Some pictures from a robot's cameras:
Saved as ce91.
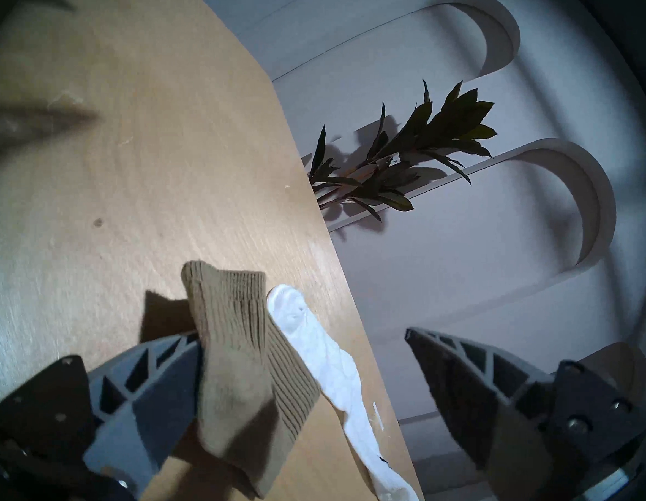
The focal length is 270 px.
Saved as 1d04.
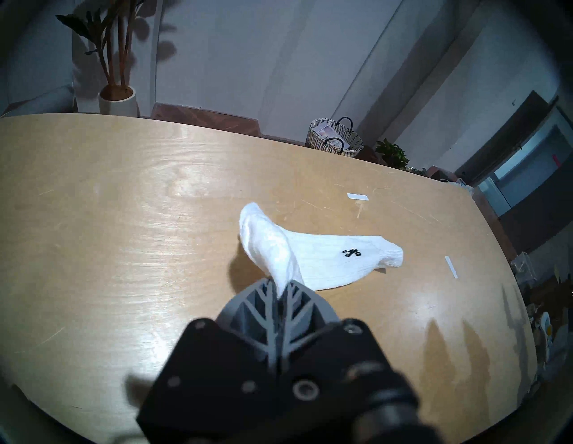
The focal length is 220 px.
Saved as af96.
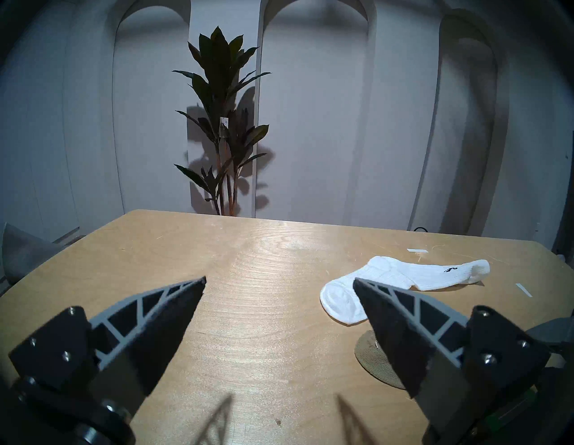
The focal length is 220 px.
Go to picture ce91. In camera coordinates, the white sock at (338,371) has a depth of 28 cm.
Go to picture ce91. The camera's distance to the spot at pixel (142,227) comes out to 13 cm.
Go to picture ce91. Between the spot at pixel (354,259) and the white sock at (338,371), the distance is 161 cm.
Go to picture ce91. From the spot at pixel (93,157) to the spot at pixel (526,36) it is 230 cm.
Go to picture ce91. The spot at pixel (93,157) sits 11 cm from the camera.
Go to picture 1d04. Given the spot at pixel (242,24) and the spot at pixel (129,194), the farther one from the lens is the spot at pixel (242,24).
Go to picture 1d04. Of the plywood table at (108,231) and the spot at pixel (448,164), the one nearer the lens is the plywood table at (108,231).
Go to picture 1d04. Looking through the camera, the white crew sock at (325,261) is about 25 cm away.
